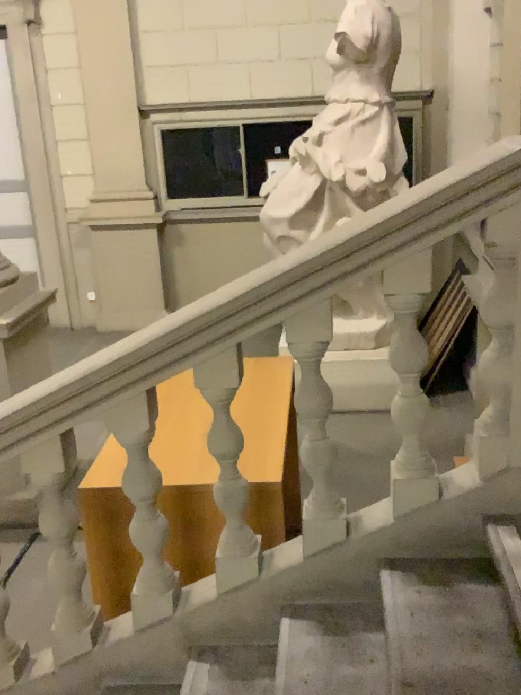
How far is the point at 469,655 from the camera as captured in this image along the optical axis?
6.65 feet

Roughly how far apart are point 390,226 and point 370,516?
89 cm

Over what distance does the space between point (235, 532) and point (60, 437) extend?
61cm

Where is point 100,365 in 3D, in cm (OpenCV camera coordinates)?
(-46, 5, 244)

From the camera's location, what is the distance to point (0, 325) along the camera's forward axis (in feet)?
16.5

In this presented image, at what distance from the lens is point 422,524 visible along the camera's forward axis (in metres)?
2.46

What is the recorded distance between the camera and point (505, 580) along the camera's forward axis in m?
2.13

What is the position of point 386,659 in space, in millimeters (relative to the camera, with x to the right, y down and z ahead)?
(309, 768, 2051)

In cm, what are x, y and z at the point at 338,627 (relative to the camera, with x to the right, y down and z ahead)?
(23, 82, 244)

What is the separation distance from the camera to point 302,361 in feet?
7.92

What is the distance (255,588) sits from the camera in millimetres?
2578

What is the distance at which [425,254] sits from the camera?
2.26m

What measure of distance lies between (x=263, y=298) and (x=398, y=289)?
0.37 metres

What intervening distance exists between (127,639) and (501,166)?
5.95 ft

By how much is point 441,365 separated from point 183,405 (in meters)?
1.51

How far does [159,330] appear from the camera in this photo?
96.0 inches

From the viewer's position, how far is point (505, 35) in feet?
15.9
